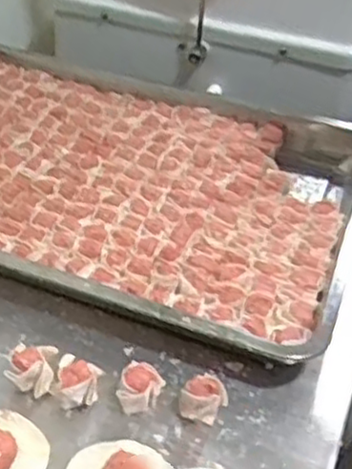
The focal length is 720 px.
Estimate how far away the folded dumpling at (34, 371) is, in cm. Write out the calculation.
Edge pixels: (3, 372), (54, 372)
Actual size ≈ 4.4 cm
Size in pixels = 54 - 3 = 51 px
Depth = focal length · actual size / size in pixels = 720 · 4.4 / 51 = 62.1 cm
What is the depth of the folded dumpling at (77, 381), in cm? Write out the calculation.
Edge pixels: (81, 359), (66, 409)
Actual size ≈ 4.4 cm
Size in pixels = √((81 - 66)² + (409 - 359)²) = 52 px
Depth = focal length · actual size / size in pixels = 720 · 4.4 / 52 = 60.9 cm
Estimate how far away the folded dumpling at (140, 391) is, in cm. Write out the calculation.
Edge pixels: (151, 365), (125, 413)
Actual size ≈ 4.6 cm
Size in pixels = √((151 - 125)² + (413 - 365)²) = 55 px
Depth = focal length · actual size / size in pixels = 720 · 4.6 / 55 = 60.2 cm
